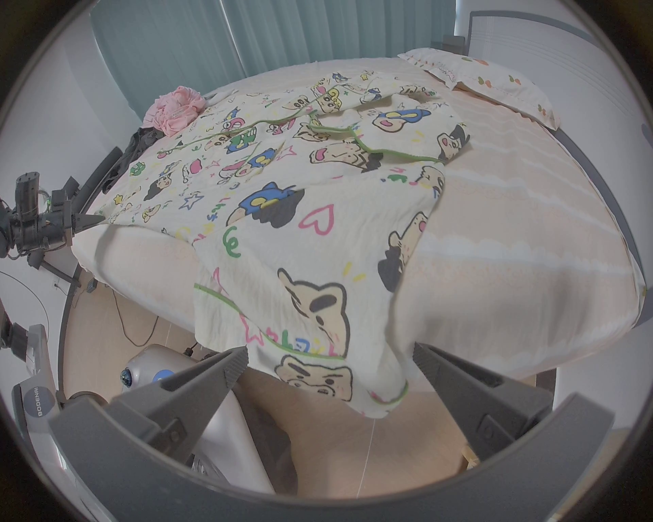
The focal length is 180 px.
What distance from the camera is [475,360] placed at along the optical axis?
0.254ft

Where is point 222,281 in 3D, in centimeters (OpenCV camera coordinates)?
(-6.5, 1.3, 10.0)

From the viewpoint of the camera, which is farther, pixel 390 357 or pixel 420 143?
pixel 420 143

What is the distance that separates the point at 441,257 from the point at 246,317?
0.413 feet

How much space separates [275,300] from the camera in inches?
3.77

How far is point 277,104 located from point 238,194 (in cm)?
25.8

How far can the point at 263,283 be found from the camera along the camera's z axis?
9.8 cm

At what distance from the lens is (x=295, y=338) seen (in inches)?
3.55

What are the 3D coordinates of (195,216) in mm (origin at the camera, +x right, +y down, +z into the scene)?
(-120, -41, 136)

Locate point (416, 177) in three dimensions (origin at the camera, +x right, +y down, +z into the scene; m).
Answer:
(0.060, -0.056, 0.103)

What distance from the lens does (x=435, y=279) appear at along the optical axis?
93mm

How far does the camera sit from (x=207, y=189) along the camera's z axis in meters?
0.151

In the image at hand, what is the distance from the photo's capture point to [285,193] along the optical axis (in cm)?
11.6

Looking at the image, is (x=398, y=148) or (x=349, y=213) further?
(x=398, y=148)

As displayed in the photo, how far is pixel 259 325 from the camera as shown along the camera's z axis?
95 mm

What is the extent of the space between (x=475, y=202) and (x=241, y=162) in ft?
0.748

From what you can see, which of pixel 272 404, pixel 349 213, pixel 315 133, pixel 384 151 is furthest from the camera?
pixel 272 404

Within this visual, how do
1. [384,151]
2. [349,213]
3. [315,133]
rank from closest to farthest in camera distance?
[349,213] → [384,151] → [315,133]

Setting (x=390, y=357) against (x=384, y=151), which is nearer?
(x=390, y=357)

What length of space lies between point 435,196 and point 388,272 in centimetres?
6.4

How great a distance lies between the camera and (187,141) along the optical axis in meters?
0.271

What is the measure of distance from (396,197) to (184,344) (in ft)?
2.579

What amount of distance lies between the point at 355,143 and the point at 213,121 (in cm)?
40.0
